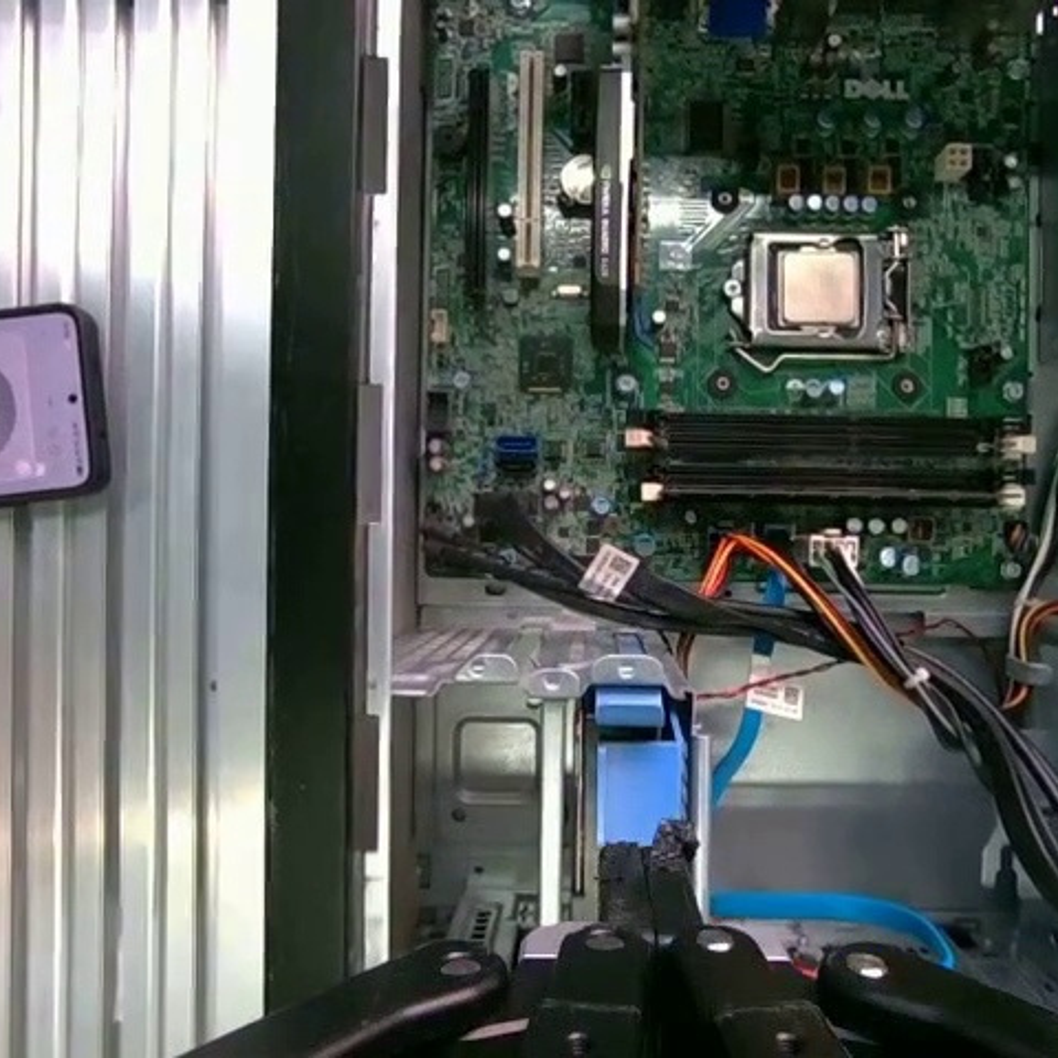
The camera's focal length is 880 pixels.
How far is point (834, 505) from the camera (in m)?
0.348
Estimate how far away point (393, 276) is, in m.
0.202
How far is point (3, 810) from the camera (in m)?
0.371
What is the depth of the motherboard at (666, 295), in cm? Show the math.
True size ≈ 24.2 cm
Edge pixels: (428, 295), (1028, 295)
Apparent size = 1028 - 428 = 600 px
Distance from the camera = focal length × true size / apparent size = 880 × 24.2 / 600 = 35.5 cm
